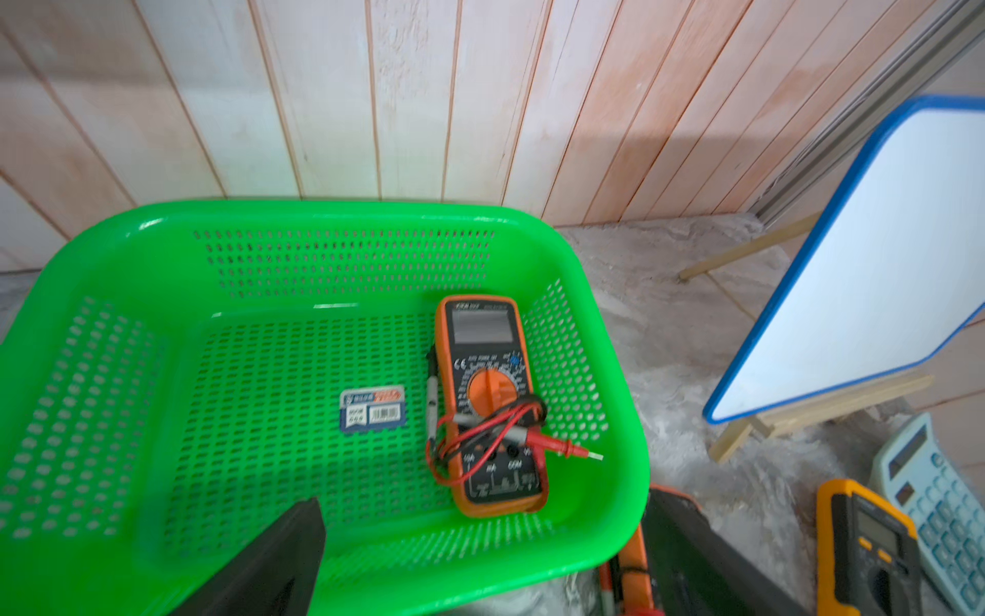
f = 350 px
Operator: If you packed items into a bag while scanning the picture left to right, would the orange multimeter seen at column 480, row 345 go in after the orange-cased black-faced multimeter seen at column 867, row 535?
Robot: no
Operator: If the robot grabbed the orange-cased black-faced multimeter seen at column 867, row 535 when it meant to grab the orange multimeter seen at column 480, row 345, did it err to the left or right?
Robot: right
